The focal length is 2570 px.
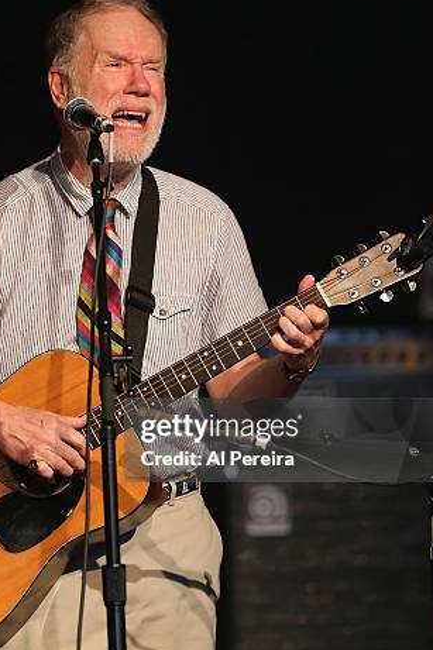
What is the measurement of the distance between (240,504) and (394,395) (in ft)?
2.17

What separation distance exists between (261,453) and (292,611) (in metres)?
2.73

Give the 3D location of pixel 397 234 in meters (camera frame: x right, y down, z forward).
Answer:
(0.46, -0.23, 6.60)

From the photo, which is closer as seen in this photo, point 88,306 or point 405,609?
point 88,306

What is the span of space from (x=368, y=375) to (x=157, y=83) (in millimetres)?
2235

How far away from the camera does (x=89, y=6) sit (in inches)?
291

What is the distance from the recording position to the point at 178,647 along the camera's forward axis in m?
6.73

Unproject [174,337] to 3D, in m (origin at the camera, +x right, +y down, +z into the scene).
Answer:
(-0.12, 0.03, 7.01)

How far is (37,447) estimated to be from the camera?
21.0ft

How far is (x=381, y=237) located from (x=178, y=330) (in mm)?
745

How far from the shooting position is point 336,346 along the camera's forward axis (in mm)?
9178

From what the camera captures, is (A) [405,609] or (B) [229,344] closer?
(B) [229,344]

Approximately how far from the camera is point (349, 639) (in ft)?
29.2

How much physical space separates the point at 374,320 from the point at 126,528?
305cm

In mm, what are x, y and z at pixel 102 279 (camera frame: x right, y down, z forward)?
(-259, -102, 5829)

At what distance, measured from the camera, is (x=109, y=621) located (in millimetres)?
5607

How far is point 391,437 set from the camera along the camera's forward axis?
20.8 feet

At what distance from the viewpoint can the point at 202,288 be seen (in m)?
7.22

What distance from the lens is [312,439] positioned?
20.8 ft

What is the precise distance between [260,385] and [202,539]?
1.45 feet
